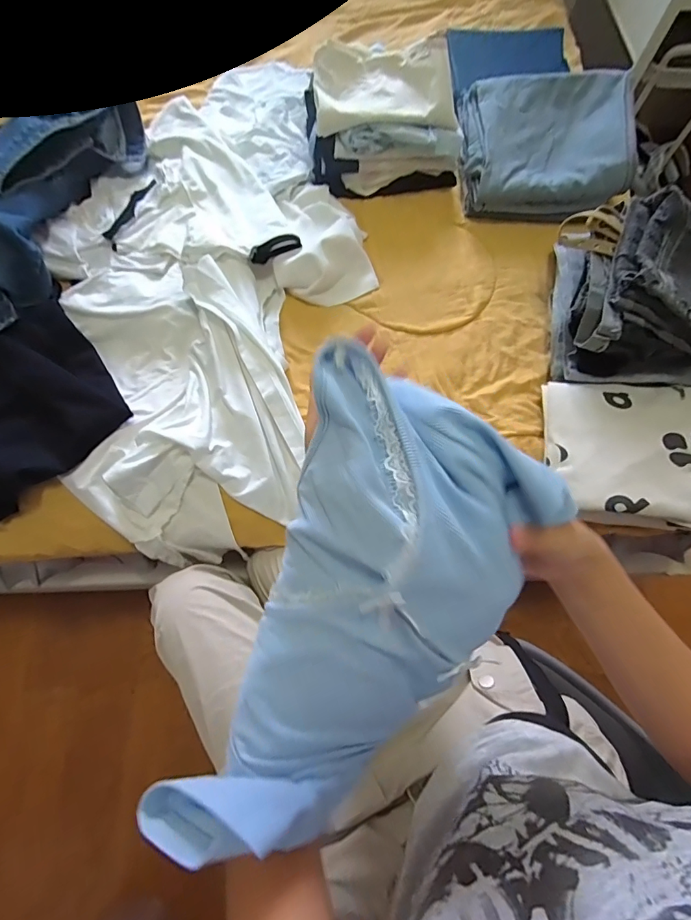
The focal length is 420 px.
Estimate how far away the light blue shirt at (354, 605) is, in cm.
26.5
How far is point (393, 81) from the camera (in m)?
0.698
